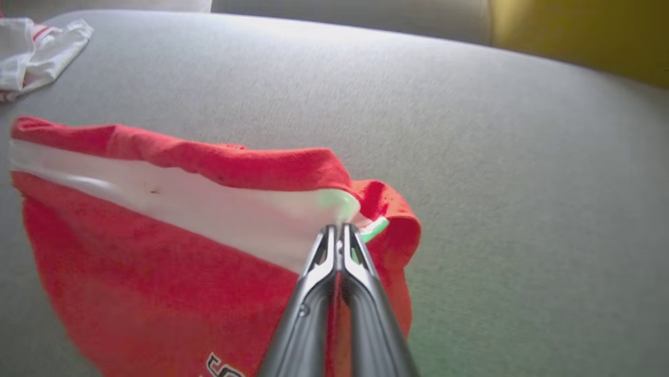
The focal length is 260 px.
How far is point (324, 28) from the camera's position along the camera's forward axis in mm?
325

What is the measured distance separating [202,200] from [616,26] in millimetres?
606

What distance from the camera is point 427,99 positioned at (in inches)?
9.80

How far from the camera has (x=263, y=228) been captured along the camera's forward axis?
130 mm

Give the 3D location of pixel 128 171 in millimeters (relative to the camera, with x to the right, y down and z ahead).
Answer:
(-120, -22, 147)

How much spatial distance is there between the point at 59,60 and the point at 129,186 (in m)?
0.298

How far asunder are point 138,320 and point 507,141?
1.017ft

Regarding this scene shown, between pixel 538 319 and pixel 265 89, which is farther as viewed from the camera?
pixel 265 89

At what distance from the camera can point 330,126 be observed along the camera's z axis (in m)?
0.231

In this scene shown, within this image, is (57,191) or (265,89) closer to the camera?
(57,191)

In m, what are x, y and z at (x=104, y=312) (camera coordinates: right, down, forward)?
(-0.146, 0.065, 0.159)

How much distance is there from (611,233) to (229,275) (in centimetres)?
27.3

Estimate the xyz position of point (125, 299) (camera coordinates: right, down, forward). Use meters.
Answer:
(-0.132, 0.056, 0.159)

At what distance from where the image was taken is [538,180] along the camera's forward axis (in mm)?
206

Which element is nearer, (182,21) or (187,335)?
(187,335)

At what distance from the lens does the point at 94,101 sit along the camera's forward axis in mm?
258

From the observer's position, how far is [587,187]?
0.671 ft

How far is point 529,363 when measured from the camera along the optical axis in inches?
6.04

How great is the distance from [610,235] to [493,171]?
0.096 metres

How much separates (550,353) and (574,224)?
9.7cm

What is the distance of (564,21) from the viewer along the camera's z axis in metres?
0.383

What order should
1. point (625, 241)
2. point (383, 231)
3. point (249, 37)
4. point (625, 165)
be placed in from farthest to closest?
point (249, 37)
point (625, 165)
point (625, 241)
point (383, 231)

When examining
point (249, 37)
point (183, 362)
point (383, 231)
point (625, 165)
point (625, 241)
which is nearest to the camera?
point (383, 231)
